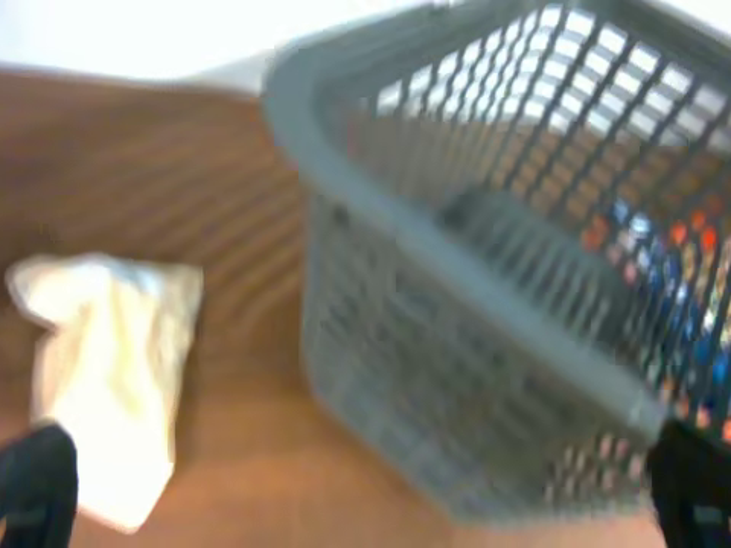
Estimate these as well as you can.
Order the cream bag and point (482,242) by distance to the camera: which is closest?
The cream bag sits closer.

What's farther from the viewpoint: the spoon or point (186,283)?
I'd need a view that shows the spoon, and this one doesn't.

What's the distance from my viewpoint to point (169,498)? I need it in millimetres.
That's 355 mm.

